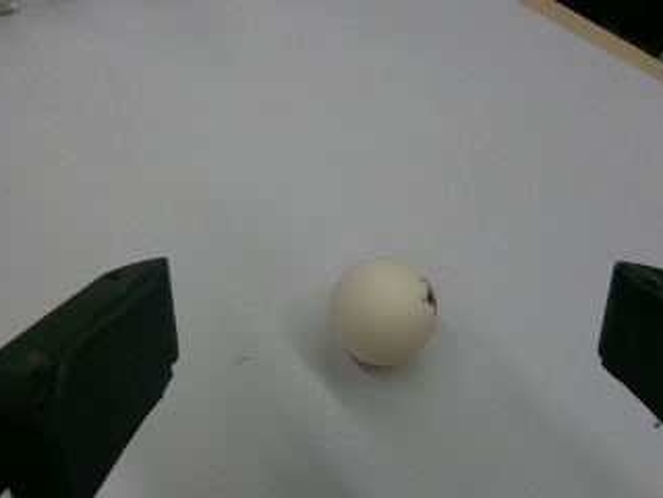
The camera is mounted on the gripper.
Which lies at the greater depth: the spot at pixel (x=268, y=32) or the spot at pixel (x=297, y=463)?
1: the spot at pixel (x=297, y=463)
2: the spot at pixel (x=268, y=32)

2

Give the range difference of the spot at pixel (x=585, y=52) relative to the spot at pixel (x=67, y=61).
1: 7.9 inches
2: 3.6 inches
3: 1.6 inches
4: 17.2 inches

2

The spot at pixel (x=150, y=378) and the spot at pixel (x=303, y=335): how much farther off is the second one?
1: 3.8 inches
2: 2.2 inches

1

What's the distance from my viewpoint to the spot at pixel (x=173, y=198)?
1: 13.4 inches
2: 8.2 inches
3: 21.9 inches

2

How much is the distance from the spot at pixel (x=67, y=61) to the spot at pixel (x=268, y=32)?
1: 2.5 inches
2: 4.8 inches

2

